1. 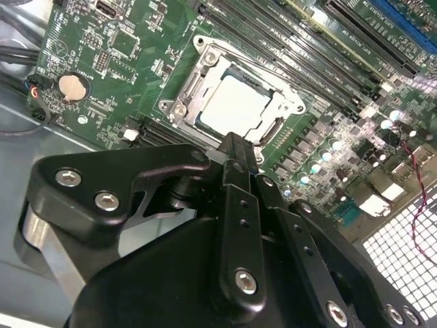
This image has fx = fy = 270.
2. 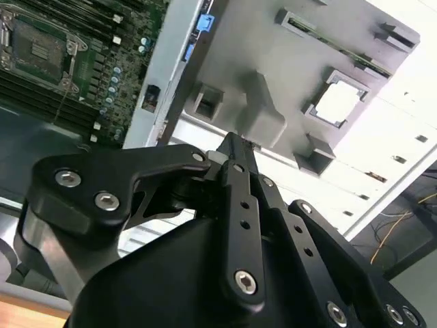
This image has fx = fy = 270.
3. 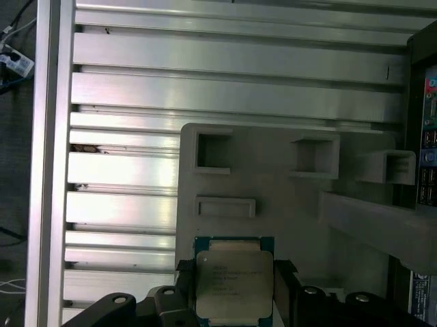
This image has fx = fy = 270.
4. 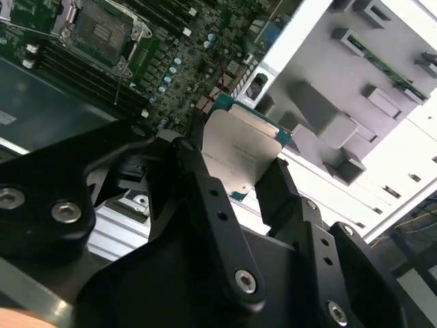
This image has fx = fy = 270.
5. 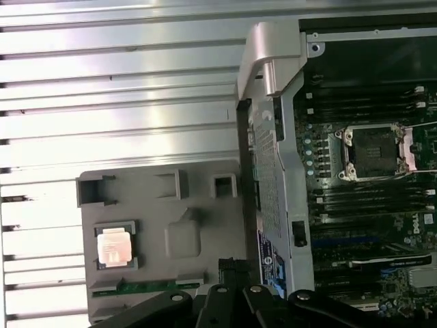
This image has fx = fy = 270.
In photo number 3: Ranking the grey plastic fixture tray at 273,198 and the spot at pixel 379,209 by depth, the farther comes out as the grey plastic fixture tray at 273,198.
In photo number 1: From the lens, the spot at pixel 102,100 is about 21.9 cm away.
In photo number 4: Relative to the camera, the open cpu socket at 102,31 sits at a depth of 31.8 cm.
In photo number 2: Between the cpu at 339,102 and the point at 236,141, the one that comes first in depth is the point.
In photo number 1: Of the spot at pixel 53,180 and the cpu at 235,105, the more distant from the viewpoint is the cpu at 235,105.
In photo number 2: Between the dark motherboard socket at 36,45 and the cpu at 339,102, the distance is 36.8 cm.
